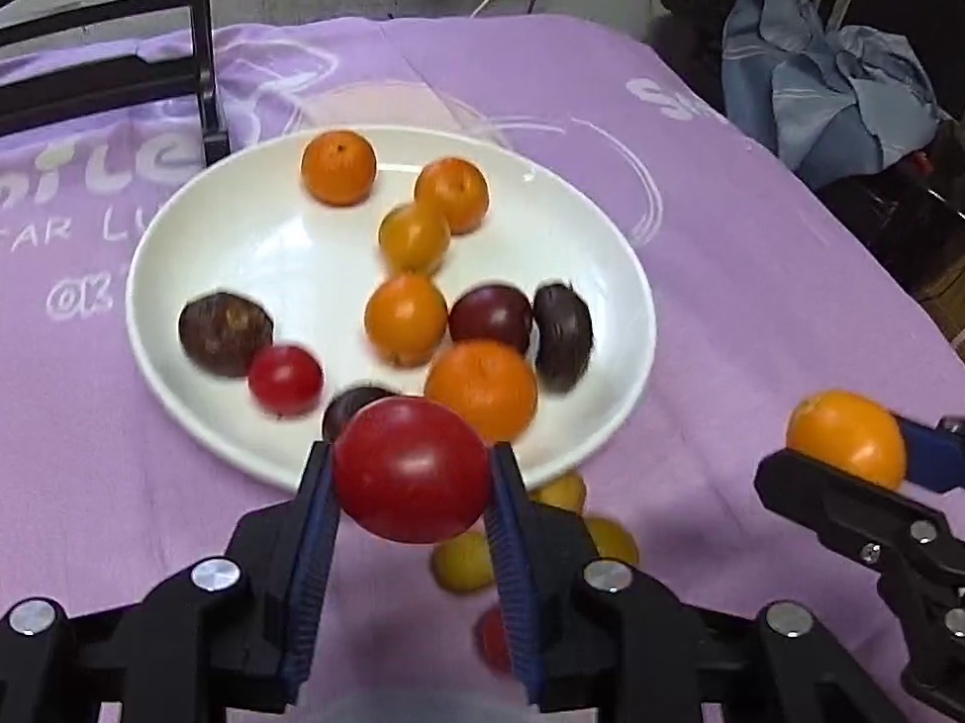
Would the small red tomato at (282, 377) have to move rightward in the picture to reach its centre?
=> yes
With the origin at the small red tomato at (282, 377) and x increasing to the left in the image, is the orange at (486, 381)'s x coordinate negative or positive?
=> negative
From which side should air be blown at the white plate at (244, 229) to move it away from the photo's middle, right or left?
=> right
